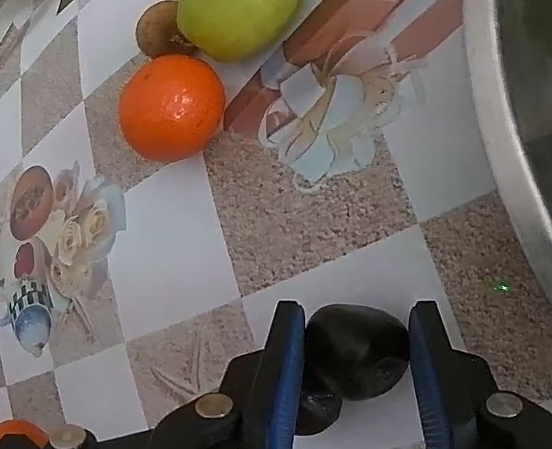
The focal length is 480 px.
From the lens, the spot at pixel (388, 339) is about 117 millimetres away.
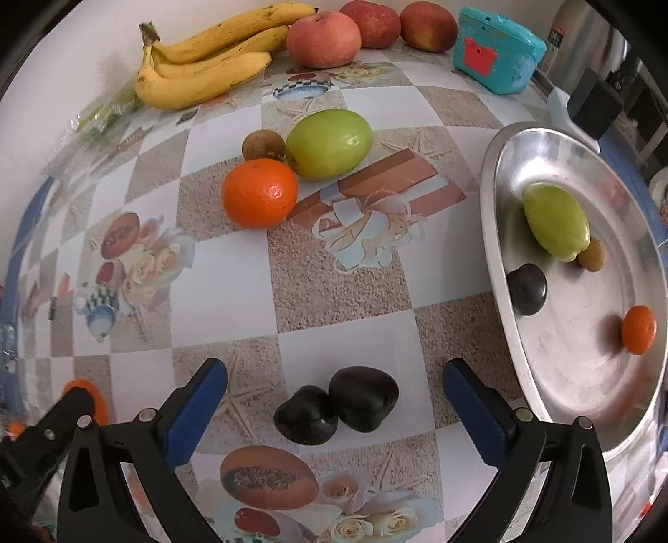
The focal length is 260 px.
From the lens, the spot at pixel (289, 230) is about 134 millimetres away.
